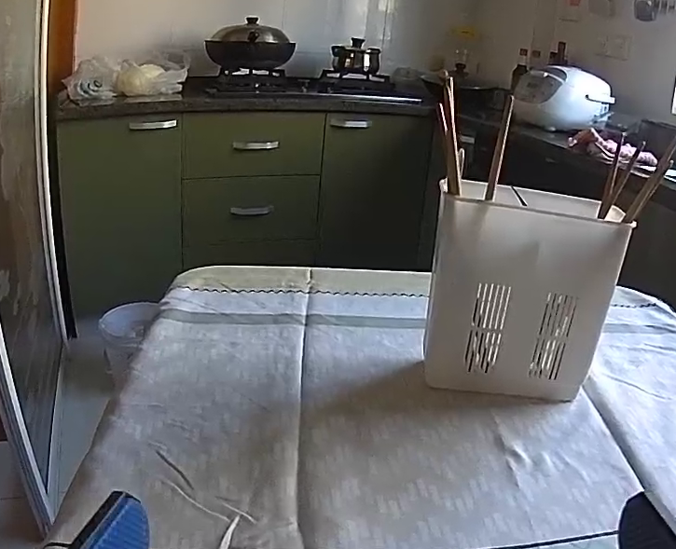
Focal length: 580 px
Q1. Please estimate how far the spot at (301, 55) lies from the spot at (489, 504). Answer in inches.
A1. Approximately 88.1 in

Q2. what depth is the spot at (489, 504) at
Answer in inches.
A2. Approximately 12.9 in

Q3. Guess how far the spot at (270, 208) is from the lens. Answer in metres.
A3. Approximately 1.935 m

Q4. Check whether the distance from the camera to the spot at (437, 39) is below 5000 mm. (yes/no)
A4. Yes

